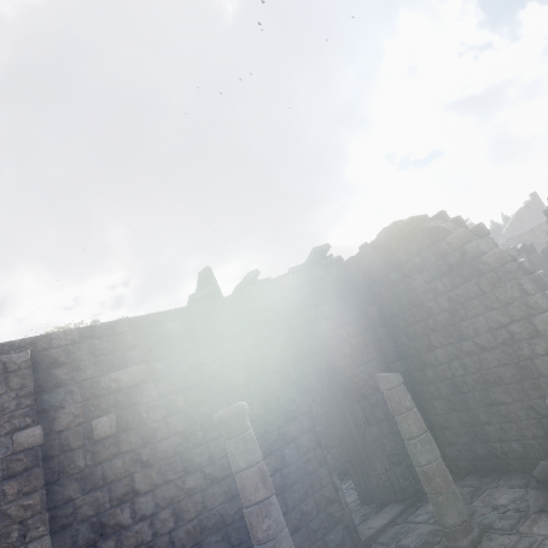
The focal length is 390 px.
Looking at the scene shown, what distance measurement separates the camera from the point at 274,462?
380 inches

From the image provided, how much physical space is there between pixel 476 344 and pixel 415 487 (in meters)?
4.33

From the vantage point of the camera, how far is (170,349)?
9.84 meters

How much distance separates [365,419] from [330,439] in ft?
18.6

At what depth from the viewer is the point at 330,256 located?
13559 millimetres

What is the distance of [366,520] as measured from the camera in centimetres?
1086

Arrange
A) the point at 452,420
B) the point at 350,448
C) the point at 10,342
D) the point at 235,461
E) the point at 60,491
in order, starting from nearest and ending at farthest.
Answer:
the point at 235,461 < the point at 60,491 < the point at 10,342 < the point at 452,420 < the point at 350,448

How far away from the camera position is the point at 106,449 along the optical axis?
28.1 ft

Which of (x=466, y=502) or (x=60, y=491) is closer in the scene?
(x=60, y=491)

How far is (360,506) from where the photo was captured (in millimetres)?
11977

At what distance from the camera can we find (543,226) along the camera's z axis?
37652 millimetres

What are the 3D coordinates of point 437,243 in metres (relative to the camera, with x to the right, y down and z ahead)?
(4.34, -0.80, 9.73)

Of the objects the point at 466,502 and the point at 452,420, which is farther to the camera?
the point at 452,420

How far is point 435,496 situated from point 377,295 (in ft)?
19.4

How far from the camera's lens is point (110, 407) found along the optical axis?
8.87m

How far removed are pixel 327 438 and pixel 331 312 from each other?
7.17 m

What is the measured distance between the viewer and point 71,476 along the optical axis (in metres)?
8.18

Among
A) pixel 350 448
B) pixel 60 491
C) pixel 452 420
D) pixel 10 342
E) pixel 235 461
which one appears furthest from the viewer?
pixel 350 448

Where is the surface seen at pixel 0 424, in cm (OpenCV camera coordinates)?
(-484, 266, 780)

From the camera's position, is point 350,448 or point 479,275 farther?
point 350,448

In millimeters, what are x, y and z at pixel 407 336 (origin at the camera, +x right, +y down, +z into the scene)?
(4051, 1857, 11416)

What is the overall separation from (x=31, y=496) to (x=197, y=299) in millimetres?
4768

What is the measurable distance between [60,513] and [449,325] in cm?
921
